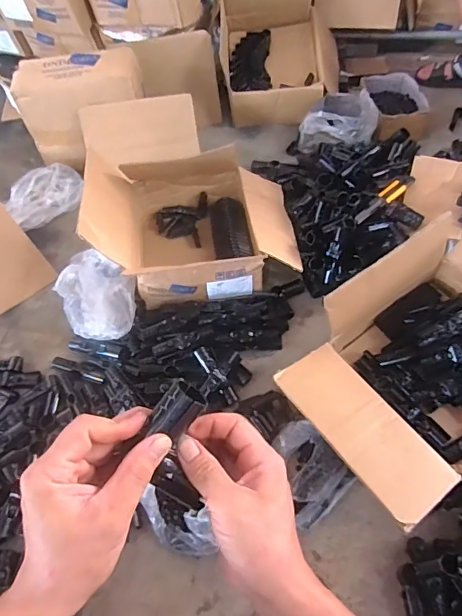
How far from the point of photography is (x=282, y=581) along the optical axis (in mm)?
319

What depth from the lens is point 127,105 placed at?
1191 millimetres

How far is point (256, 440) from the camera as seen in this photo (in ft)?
1.223

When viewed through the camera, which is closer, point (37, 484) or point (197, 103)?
point (37, 484)

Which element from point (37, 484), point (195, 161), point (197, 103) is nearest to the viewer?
point (37, 484)

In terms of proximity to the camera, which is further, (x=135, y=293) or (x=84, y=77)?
(x=84, y=77)

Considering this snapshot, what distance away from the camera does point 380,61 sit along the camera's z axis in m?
1.677

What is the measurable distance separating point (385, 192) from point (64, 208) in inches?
32.42

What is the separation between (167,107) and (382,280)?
0.770 m

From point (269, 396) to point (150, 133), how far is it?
800 millimetres

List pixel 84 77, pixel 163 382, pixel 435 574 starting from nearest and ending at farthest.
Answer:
pixel 435 574 → pixel 163 382 → pixel 84 77

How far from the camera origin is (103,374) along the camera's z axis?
0.953m

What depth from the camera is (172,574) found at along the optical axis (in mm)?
769

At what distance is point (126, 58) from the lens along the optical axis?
119.7 centimetres

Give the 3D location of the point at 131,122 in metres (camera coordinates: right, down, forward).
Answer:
(-0.264, -0.493, 1.222)

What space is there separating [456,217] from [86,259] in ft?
2.714

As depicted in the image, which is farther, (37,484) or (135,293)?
(135,293)

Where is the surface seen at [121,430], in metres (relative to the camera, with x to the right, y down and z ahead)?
(-0.082, 0.091, 0.341)

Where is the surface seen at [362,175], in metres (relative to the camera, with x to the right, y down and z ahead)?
(0.313, -0.316, 1.095)

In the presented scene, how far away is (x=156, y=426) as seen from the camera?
13.77 inches

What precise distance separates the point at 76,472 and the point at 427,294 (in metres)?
0.774

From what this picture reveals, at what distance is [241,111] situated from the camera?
1.393 metres

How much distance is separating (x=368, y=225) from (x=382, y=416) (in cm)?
43.2
